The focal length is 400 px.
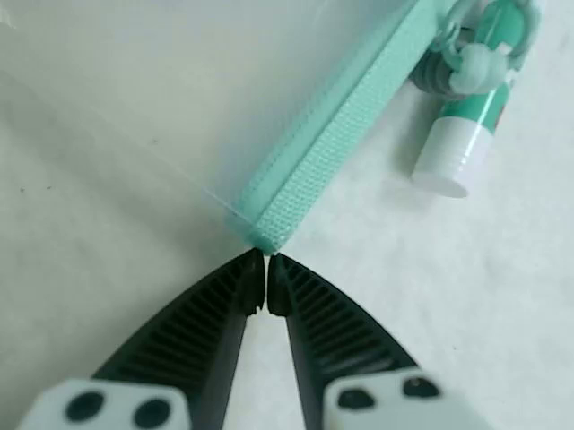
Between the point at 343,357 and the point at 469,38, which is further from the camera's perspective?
the point at 469,38

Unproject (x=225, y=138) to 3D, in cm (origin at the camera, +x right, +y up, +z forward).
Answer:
(-2.5, 2.8, 14.5)

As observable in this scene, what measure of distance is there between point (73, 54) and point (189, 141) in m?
0.048

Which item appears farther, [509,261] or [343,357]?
[509,261]

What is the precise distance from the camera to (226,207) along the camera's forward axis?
0.465ft

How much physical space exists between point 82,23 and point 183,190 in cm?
6.6

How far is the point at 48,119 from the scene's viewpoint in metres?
0.135

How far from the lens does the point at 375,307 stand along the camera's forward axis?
0.150m

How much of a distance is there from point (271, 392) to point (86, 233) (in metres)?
0.082

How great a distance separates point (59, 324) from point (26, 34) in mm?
97

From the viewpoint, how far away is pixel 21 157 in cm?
13.0

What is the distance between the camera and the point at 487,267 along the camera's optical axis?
15.8 cm

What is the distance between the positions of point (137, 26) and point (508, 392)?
0.192 meters

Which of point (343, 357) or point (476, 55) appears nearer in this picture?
point (343, 357)

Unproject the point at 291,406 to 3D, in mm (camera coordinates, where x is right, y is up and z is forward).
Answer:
(-1, -67, 142)

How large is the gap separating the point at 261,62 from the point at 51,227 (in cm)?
9.0

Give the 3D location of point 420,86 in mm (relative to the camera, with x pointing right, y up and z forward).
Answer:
(48, 49, 155)

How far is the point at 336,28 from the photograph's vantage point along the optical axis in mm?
155

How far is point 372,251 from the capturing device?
0.151m

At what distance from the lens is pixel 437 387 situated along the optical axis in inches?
3.09

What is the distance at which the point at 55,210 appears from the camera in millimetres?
129
